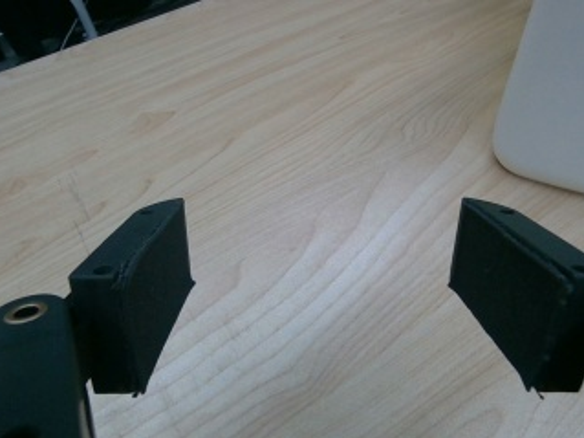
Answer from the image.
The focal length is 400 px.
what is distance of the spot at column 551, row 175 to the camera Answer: 0.233 m.
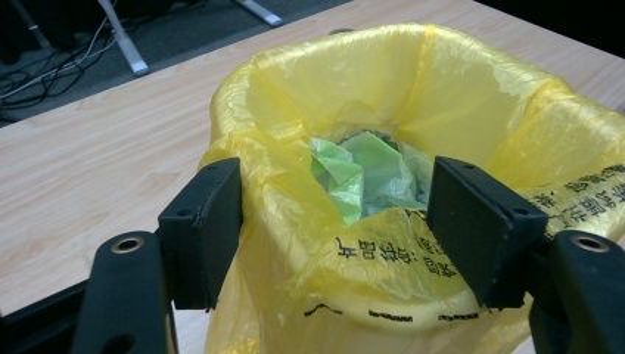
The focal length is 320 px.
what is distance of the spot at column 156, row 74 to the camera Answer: 0.407 m.
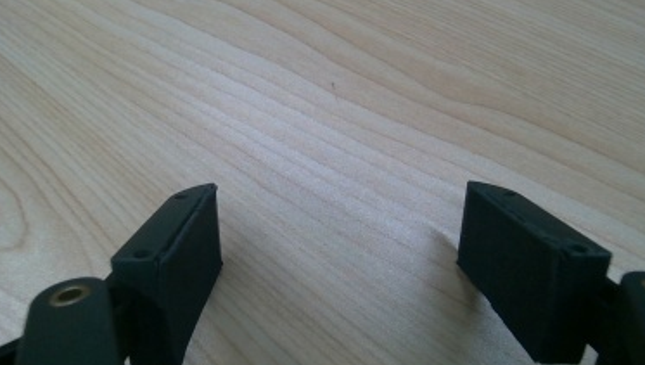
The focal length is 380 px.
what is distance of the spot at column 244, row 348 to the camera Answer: 0.093 m.
